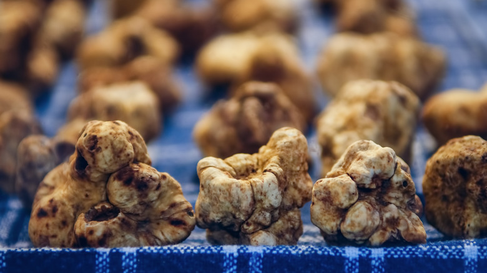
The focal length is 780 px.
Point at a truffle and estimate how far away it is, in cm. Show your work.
Pixel: (256, 193)
Edges: (207, 229), (307, 154)
Size in the image = √((307 - 207)² + (229 - 154)²) = 125 px
True size ≈ 4.7 cm
Depth = focal length × true size / size in the image = 780 × 4.7 / 125 = 29.3 cm
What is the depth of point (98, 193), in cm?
29.2
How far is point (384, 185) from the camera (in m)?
0.287
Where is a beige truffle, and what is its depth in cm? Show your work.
Pixel: (108, 196)
Edges: (35, 197), (181, 194)
Size in the image = √((181 - 35)² + (197 - 194)²) = 146 px
True size ≈ 5.5 cm
Depth = focal length × true size / size in the image = 780 × 5.5 / 146 = 29.4 cm
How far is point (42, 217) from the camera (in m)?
0.295
